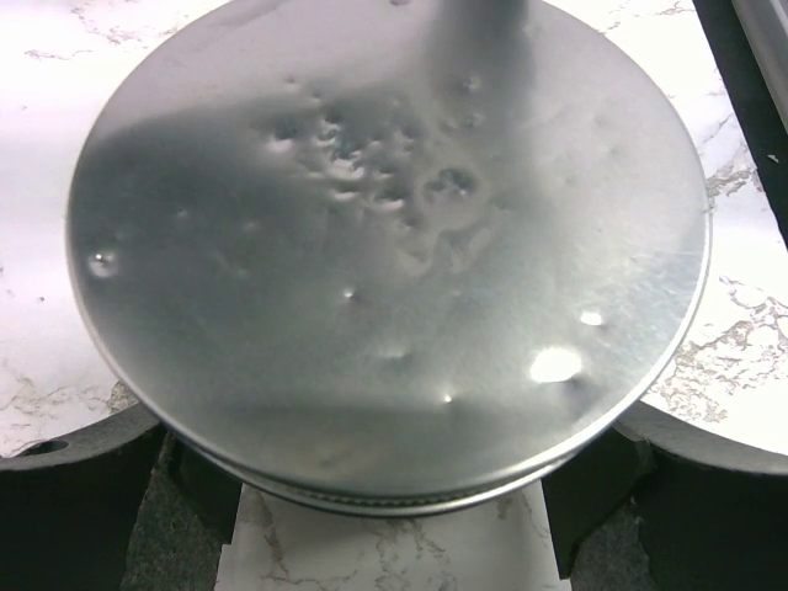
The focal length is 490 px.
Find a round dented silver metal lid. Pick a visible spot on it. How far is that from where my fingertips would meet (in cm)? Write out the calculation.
Where the fingertips would meet: pixel (395, 357), depth ≈ 14.9 cm
Round dented silver metal lid: pixel (389, 240), depth ≈ 6.6 cm
Forward = object depth - fingertip depth = 6.6 - 14.9 = -8.3 cm
Right of the fingertips ≈ 0.0 cm
Down from the fingertips ≈ -2.6 cm
Straight-line distance = √(forward² + right² + down²) = √((-8.3)² + 0.0² + (-2.6)²) = 8.7 cm
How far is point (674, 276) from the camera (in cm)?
6.5
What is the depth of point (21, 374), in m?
0.152
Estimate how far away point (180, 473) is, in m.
0.033
